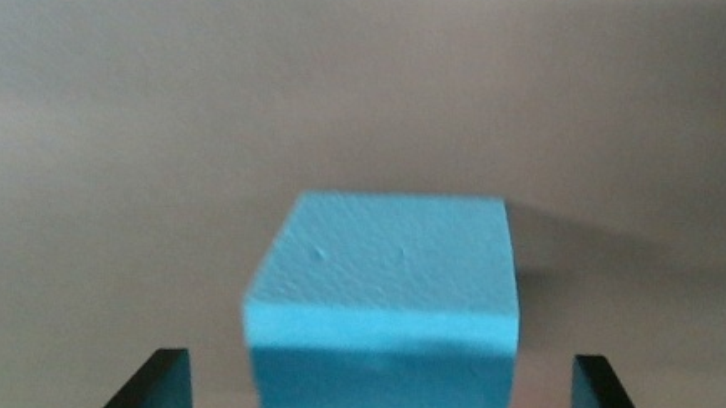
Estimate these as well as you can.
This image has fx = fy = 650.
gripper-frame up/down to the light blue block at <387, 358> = 1.7cm up
